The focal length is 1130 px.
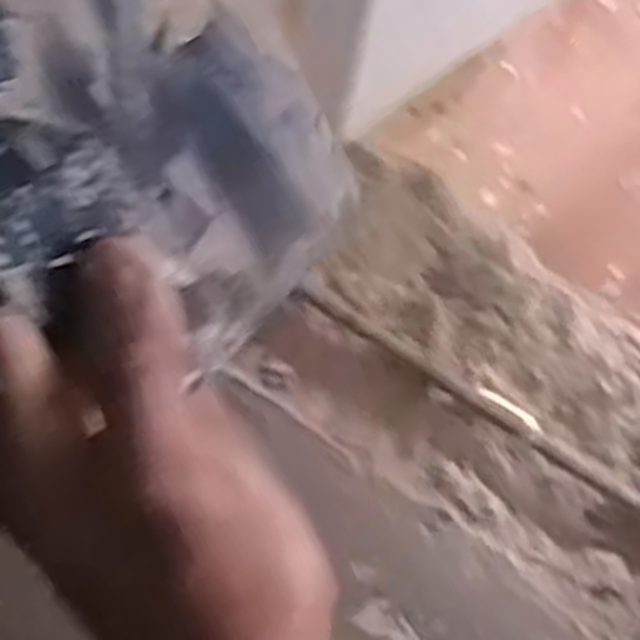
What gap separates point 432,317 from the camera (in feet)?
1.977

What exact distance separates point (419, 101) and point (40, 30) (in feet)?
2.350

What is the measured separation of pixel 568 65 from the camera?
968 mm

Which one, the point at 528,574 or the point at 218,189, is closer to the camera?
the point at 218,189

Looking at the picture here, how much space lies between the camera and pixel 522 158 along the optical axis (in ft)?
3.087

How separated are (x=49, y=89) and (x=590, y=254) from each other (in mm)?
742

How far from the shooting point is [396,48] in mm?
1047

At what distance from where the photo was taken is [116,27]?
25.1cm

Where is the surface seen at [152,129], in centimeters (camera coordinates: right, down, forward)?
(-4.0, -4.6, 26.9)

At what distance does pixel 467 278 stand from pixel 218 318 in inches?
12.46

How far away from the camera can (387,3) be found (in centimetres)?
103.1

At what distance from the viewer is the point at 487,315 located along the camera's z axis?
1.984 ft

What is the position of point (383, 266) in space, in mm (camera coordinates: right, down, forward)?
(34, -29, 613)

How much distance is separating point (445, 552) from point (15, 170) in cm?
37.0

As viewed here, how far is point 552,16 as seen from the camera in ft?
3.172

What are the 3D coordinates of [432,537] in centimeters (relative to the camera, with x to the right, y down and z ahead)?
(5.5, 10.7, 55.8)

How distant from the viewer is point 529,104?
95.3 cm

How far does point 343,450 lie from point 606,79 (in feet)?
1.770

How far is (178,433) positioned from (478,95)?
73.6cm
